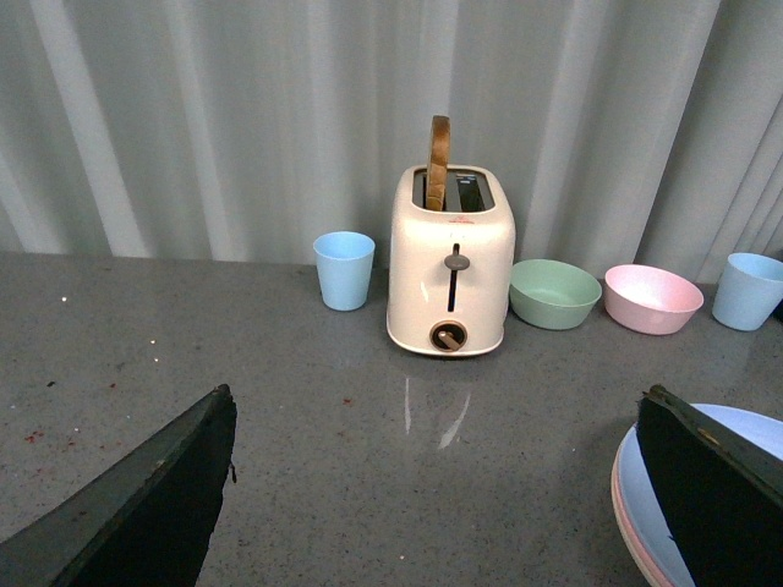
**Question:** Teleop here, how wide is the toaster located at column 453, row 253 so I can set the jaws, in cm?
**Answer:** 12.5 cm

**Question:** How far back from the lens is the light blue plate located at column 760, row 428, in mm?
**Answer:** 420 mm

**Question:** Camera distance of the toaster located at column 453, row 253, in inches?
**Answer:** 18.8 in

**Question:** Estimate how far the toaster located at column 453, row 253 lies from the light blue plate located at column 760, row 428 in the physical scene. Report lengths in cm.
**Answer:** 30.9 cm

